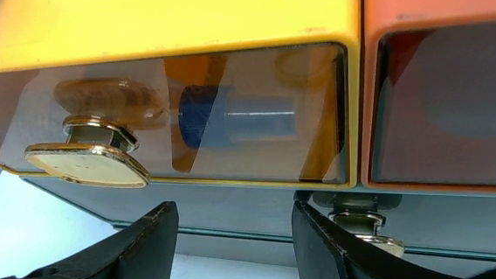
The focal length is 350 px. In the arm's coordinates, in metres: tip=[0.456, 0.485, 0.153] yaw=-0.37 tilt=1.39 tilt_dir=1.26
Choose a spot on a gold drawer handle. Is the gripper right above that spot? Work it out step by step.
Gold drawer handle: at (92, 158)
Spot straight below the gripper: (233, 209)
Error right in the picture ≈ -0.028 m
Error up in the picture ≈ -0.002 m
Picture right, in the arm's axes = (cos(yaw), sin(yaw)) = (cos(-0.37), sin(-0.37)) = (0.932, -0.362)
Picture up, in the arm's axes = (-sin(yaw), cos(yaw)) = (0.362, 0.932)
Move = error right × picture right + error up × picture up = -0.028 × (0.932, -0.362) + (-0.002) × (0.362, 0.932) = (-0.027, 0.008) m
New position = tip + move = (0.456, 0.485) + (-0.027, 0.008) = (0.429, 0.493) m
Length of the move = √((-0.027)² + 0.008²) = 0.028 m
Lined up (within 0.02 m)? 0.028 ≥ 0.02, so no
